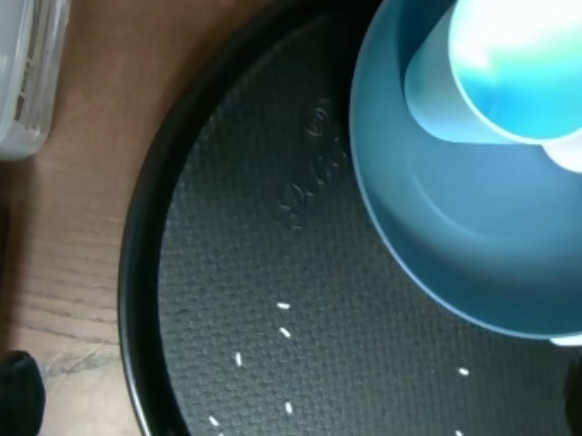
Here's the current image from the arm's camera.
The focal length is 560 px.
> After exchanging the two side halves of this picture, would the left half contain the light-blue cup?
(A) no
(B) yes
B
> After spinning the image a half circle, would the light-blue cup lie right or left of centre?
(A) left
(B) right
A
